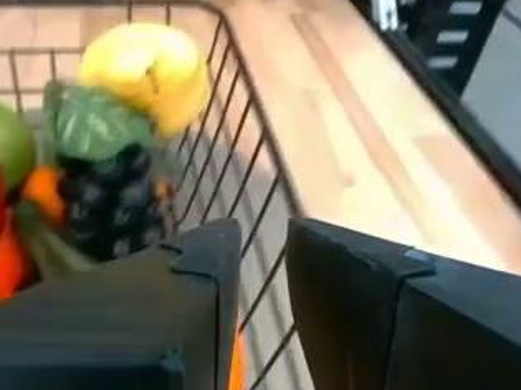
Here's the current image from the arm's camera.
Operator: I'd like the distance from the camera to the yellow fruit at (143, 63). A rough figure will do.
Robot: Around 29 centimetres.
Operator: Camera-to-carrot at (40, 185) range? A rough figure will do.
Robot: It's 29 centimetres away.
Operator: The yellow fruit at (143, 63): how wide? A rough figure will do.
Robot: I'd say 7 centimetres.
